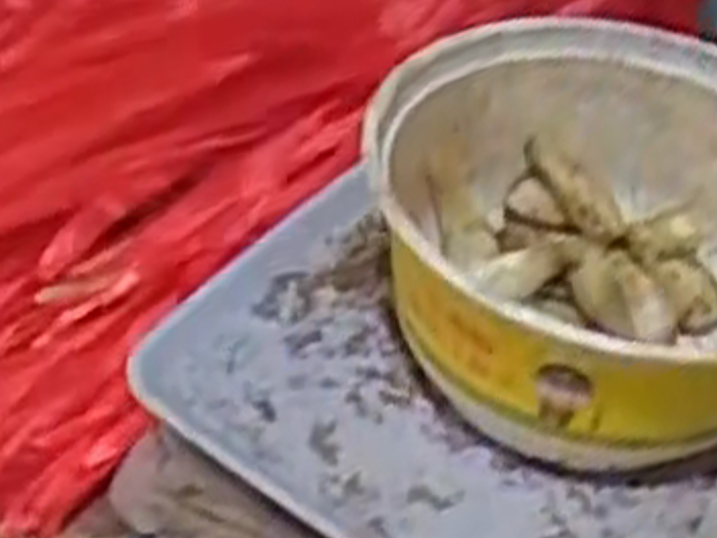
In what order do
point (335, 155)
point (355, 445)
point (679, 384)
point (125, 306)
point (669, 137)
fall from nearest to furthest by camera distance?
point (679, 384) < point (355, 445) < point (669, 137) < point (125, 306) < point (335, 155)

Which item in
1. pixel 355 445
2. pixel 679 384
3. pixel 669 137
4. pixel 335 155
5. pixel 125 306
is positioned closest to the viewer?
pixel 679 384

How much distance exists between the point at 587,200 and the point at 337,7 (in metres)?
0.28

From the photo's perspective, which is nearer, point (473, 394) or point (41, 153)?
point (473, 394)

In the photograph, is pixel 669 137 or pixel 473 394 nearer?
pixel 473 394

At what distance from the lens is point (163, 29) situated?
0.73 m

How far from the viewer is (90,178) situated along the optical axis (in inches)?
26.85

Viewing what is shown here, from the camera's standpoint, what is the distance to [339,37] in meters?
0.80

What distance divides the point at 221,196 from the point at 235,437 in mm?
199

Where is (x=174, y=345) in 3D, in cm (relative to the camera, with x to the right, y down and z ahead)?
(-6.3, 2.6, 53.8)

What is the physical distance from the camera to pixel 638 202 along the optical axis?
1.947 ft

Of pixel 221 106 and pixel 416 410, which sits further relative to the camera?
pixel 221 106

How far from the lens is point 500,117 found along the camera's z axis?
57.0 centimetres

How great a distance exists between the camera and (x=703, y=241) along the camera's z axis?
58.3cm

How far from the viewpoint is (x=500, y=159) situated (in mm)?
576

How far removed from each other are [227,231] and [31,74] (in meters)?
0.11

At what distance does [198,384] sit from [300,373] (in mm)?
36

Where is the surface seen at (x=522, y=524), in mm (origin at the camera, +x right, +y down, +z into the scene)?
(53, 83, 510)

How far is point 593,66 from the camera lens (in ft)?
1.89

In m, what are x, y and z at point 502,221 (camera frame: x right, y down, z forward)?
(0.053, -0.018, 0.584)

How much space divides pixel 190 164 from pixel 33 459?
0.571 feet

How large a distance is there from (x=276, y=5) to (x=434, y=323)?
31.9 centimetres

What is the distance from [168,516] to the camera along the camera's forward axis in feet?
1.90
